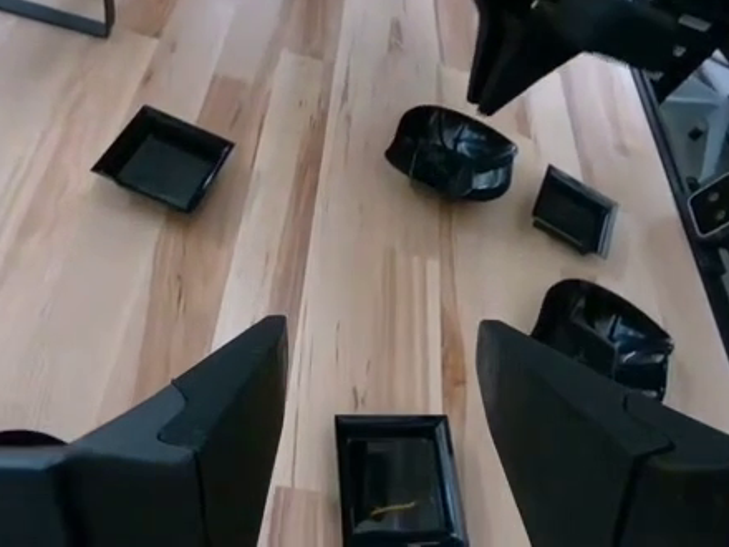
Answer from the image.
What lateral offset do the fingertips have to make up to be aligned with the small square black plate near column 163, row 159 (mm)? Estimate: 123 mm left.
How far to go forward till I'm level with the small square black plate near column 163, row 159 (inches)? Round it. Something like 9 in.
